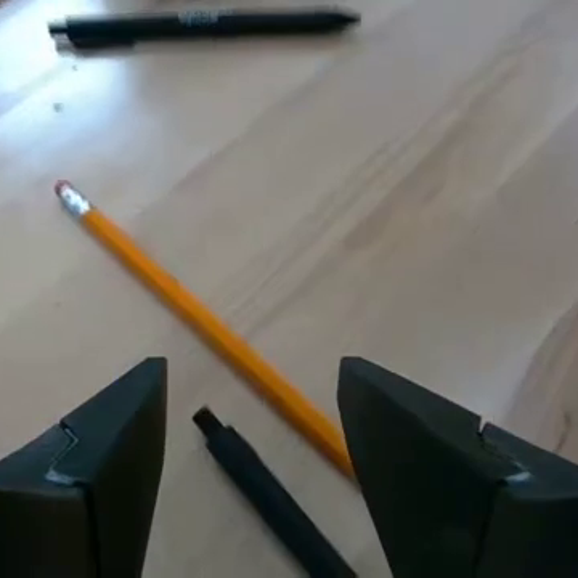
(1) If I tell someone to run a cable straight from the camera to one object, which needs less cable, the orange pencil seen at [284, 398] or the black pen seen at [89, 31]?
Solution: The orange pencil
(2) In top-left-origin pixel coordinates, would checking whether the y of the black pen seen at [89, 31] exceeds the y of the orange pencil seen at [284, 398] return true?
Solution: No
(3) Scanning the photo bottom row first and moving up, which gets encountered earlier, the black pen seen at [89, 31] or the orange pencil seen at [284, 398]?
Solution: The orange pencil
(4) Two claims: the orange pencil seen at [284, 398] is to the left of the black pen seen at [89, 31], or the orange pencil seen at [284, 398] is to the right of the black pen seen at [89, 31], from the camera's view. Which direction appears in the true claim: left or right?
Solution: Right
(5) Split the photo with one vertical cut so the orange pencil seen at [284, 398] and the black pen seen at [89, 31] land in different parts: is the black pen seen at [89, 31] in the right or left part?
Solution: Left
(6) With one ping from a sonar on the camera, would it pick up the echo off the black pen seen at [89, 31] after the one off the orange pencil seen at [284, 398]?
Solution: Yes
